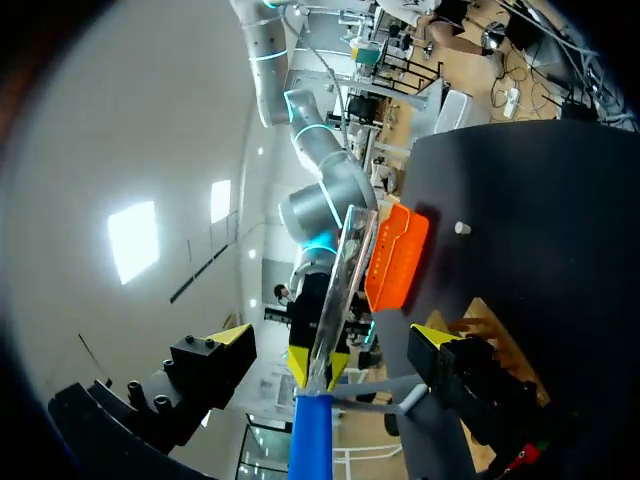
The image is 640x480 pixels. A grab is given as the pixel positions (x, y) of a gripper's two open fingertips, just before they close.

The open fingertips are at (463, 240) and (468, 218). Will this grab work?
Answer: Yes

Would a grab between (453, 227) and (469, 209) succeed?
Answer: No

